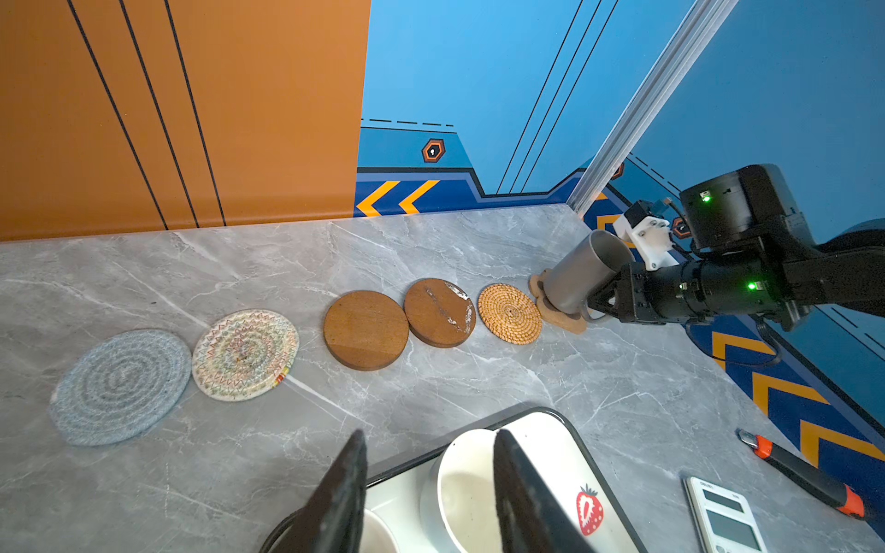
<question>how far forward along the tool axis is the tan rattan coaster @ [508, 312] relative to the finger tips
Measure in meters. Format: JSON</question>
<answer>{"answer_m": 0.353}</answer>
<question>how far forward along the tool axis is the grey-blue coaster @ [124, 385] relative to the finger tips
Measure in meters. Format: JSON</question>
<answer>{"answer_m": 0.167}</answer>
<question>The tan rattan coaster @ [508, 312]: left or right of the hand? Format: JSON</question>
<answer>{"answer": "right"}</answer>
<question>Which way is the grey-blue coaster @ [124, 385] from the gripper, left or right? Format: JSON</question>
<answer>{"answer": "left"}</answer>
